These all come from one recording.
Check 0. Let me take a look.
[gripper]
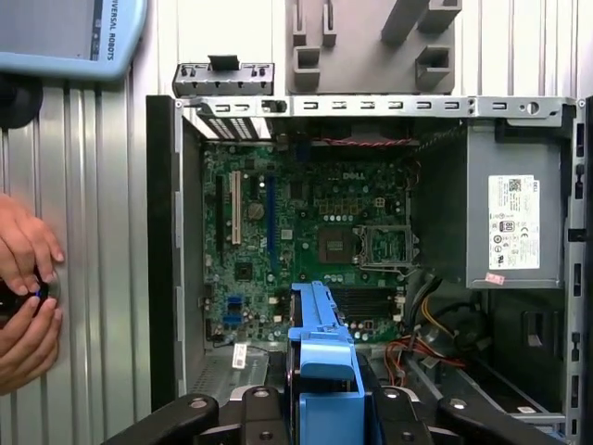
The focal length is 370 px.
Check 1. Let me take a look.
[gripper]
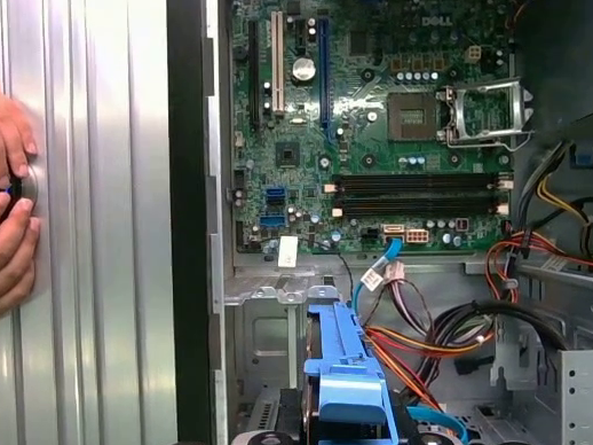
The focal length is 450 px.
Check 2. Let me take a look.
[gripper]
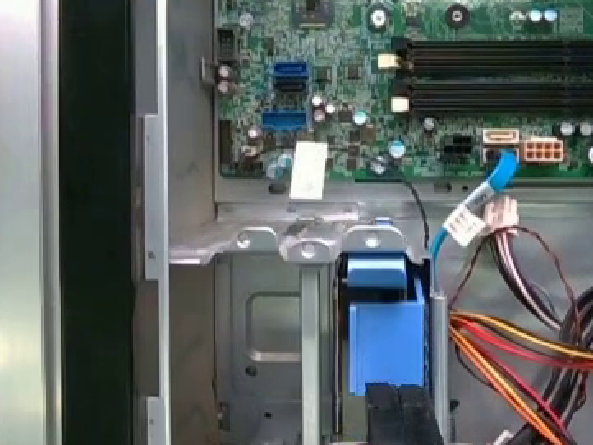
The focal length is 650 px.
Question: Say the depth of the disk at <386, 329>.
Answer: 185 mm

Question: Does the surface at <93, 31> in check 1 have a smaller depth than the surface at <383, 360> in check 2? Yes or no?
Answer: no

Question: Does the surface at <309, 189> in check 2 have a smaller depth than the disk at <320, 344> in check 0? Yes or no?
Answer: no

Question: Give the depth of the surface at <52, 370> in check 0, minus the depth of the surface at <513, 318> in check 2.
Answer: 139 mm

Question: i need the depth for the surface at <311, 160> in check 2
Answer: 266 mm

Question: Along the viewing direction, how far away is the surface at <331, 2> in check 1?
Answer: 403 mm

